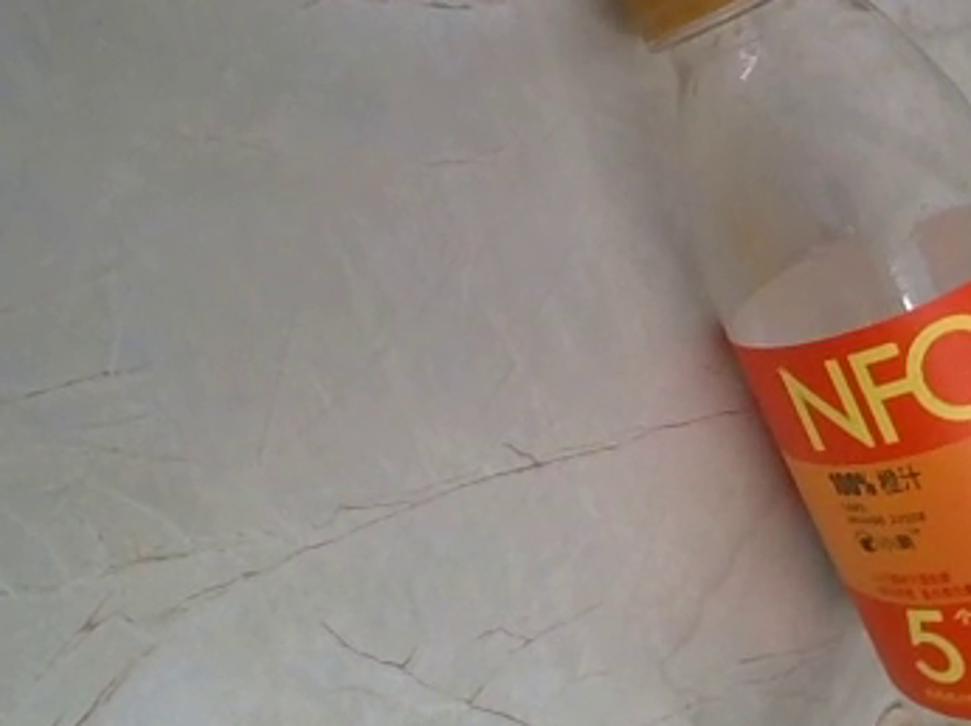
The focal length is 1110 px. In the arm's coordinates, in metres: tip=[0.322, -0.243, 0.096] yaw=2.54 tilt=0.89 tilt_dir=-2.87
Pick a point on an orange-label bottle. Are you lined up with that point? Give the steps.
Orange-label bottle: pixel (907, 386)
Going straight down, the gripper lands at: (175, 555)
Error right in the picture ≈ 0.103 m
Error up in the picture ≈ 0.022 m
Picture right, in the arm's axes = (cos(yaw), sin(yaw)) = (cos(2.54), sin(2.54)) = (-0.824, 0.566)
Picture up, in the arm's axes = (-sin(yaw), cos(yaw)) = (-0.566, -0.824)
Move = error right × picture right + error up × picture up = 0.103 × (-0.824, 0.566) + 0.022 × (-0.566, -0.824) = (-0.097, 0.040) m
Target = tip + move = (0.322, -0.243) + (-0.097, 0.040) = (0.225, -0.203) m
Length of the move = √((-0.097)² + 0.040²) = 0.105 m
Lined up (within 0.02 m)? 0.105 ≥ 0.02, so no
